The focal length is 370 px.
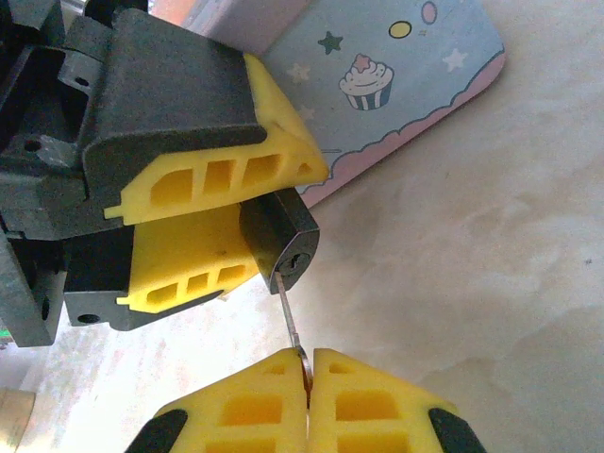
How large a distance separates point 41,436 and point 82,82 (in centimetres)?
39.1

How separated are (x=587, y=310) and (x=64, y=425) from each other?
375 millimetres

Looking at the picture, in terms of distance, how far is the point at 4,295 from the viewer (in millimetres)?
87

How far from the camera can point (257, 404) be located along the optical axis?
0.072 meters

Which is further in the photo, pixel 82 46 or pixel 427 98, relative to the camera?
pixel 427 98

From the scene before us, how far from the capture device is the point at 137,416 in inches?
8.35

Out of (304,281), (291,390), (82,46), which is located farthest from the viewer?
(304,281)

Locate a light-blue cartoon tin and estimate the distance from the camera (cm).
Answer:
(406,86), 12.2 cm

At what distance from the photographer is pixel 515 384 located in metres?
0.081

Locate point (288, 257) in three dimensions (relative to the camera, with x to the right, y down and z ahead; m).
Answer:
(-0.004, 0.007, 0.104)

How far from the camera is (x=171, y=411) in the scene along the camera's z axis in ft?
0.210

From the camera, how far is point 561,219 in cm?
8.8

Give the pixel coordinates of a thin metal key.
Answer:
(290, 316)

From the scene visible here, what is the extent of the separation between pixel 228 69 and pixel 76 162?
1.86 inches

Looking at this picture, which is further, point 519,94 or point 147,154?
point 519,94

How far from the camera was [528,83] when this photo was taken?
0.368 feet

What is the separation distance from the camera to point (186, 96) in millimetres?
85

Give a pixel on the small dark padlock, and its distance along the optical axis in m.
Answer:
(280, 235), 0.102 m

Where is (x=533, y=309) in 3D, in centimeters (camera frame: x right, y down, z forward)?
(5.3, 1.8, 8.5)

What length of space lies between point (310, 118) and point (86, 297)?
9.0 centimetres
